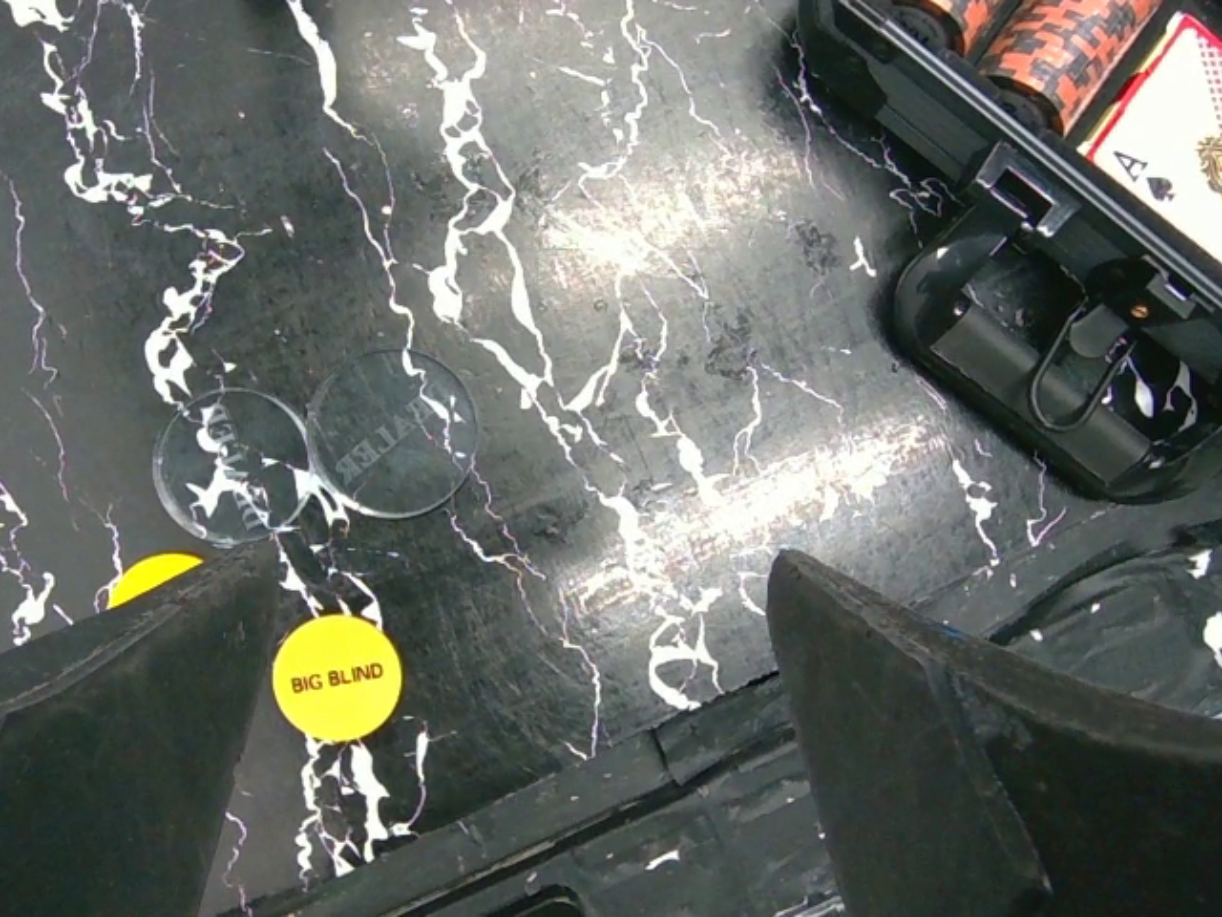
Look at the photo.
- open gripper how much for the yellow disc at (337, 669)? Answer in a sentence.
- The span of the yellow disc at (337, 669) from edge to edge is 4.8 centimetres.
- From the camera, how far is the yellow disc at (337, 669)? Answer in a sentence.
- The photo places the yellow disc at (337, 669) at a depth of 31.0 centimetres.
